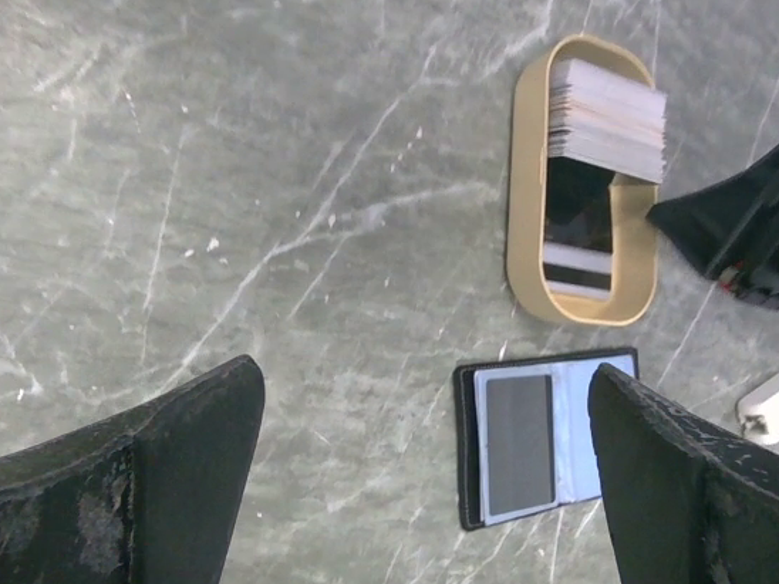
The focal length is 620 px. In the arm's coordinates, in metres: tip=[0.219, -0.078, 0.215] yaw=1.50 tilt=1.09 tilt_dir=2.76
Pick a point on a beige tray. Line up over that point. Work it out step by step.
Beige tray: pixel (633, 195)
Going straight down, the gripper lands at: (238, 367)
Offset right in the image ≈ 0.257 m
Offset up in the image ≈ 0.125 m
Image right, in the arm's axes = (cos(yaw), sin(yaw)) = (cos(1.50), sin(1.50)) = (0.071, 0.997)
Image up, in the arm's axes = (-sin(yaw), cos(yaw)) = (-0.997, 0.071)
Move = offset right · image right + offset up · image up = 0.257 · (0.071, 0.997) + 0.125 · (-0.997, 0.071) = (-0.106, 0.265) m
Goal = tip + move = (0.219, -0.078) + (-0.106, 0.265) = (0.113, 0.187) m
Distance to move = √((-0.106)² + 0.265²) = 0.285 m
Lined up to begin with (within 0.02 m)? 0.285 ≥ 0.02, so no
